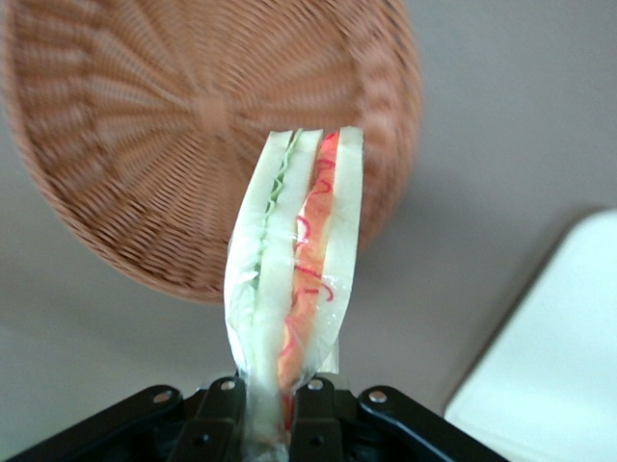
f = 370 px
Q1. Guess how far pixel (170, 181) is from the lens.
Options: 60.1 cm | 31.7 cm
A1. 31.7 cm

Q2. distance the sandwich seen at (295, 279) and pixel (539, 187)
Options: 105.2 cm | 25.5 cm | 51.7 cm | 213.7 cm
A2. 25.5 cm

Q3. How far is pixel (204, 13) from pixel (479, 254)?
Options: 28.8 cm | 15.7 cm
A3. 28.8 cm

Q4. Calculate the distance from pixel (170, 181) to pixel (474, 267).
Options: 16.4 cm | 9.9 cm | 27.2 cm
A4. 27.2 cm

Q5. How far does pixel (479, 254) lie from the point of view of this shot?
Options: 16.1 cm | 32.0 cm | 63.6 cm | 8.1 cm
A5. 32.0 cm

